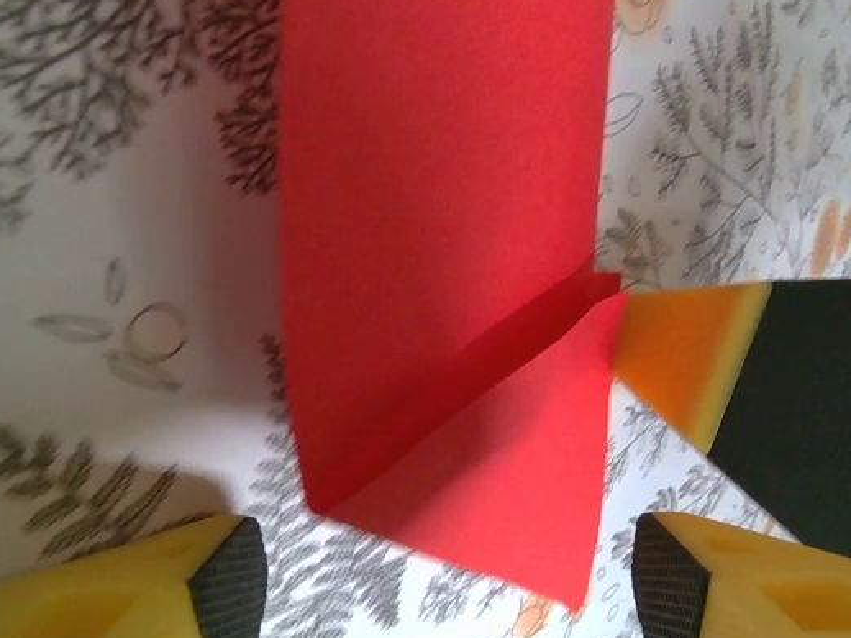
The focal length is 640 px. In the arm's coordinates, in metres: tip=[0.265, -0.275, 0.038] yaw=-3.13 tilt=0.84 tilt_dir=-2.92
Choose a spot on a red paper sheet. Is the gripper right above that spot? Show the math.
Red paper sheet: pixel (448, 35)
Going straight down, the gripper lands at: (354, 487)
Gap right in the image ≈ 0.020 m
Gap up in the image ≈ 0.072 m
Image right, in the arm's axes = (cos(yaw), sin(yaw)) = (cos(-3.13), sin(-3.13)) = (-1.000, -0.012)
Image up, in the arm's axes = (-sin(yaw), cos(yaw)) = (0.012, -1.000)
Move = gap right · image right + gap up · image up = 0.020 · (-1.000, -0.012) + 0.072 · (0.012, -1.000) = (-0.019, -0.072) m
New position = tip + move = (0.265, -0.275) + (-0.019, -0.072) = (0.246, -0.347) m
Distance to move = √((-0.019)² + (-0.072)²) = 0.074 m
Lined up (within 0.02 m)? 0.074 ≥ 0.02, so no
